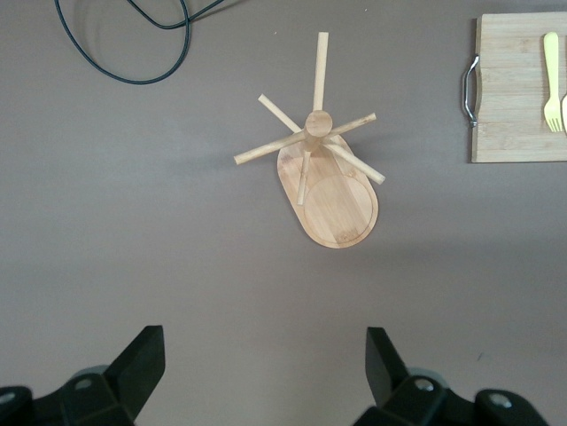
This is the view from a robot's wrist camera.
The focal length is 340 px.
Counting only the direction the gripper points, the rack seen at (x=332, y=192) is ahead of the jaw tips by 43.6cm.
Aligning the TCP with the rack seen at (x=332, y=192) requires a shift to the right.
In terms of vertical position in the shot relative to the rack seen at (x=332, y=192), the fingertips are further down.
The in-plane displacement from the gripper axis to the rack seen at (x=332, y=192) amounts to 8.9cm right and 6.7cm up.
